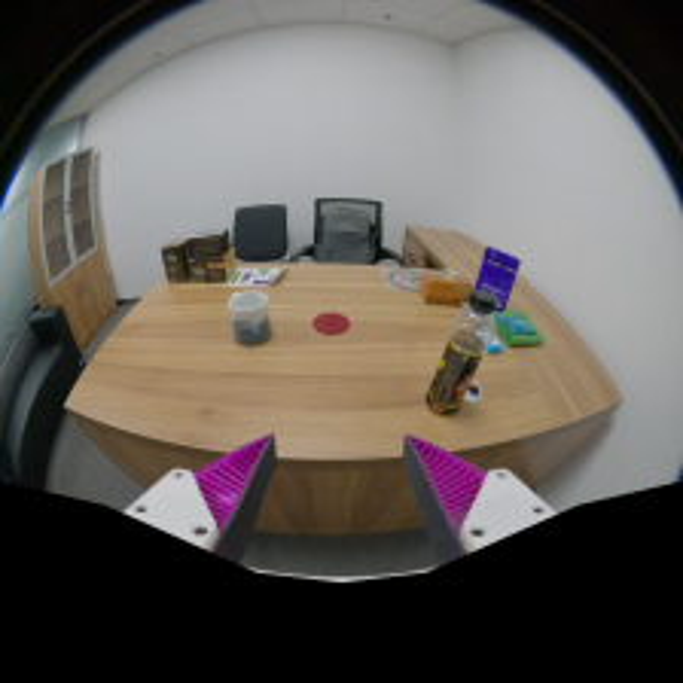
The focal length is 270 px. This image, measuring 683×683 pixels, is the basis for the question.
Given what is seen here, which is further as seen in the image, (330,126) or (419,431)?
(330,126)

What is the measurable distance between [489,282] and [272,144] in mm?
1708

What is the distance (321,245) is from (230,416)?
125.7 centimetres

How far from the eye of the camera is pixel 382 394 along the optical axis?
0.484 meters

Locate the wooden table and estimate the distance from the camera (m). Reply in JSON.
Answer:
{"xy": [306, 397], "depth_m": 0.468}

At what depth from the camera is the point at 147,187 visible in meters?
1.477

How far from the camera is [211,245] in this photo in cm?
74.1

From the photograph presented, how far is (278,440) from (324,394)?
12.3 centimetres

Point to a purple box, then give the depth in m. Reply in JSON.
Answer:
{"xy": [495, 278], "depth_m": 0.713}

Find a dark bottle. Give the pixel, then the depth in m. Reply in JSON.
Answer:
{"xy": [458, 370], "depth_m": 0.381}

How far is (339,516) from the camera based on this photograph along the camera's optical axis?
0.603 metres

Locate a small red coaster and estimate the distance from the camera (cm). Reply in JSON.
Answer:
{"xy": [330, 318], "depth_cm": 66.9}

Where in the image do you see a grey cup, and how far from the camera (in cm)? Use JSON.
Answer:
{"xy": [254, 318], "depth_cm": 53.5}

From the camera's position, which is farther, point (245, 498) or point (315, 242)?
point (315, 242)

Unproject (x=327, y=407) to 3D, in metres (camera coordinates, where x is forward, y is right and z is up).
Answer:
(0.456, -0.027, -0.117)

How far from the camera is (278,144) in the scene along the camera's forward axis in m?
1.470

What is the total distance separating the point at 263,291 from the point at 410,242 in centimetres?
111.6

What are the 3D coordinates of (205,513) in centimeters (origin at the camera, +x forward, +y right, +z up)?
(6.5, -4.5, -5.7)

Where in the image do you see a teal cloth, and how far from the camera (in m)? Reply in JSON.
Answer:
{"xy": [507, 330], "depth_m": 0.631}

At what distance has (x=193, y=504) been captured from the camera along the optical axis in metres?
0.068

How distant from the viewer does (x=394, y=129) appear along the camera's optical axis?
4.679ft

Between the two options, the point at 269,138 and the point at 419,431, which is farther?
the point at 269,138

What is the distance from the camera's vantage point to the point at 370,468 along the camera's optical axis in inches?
15.88
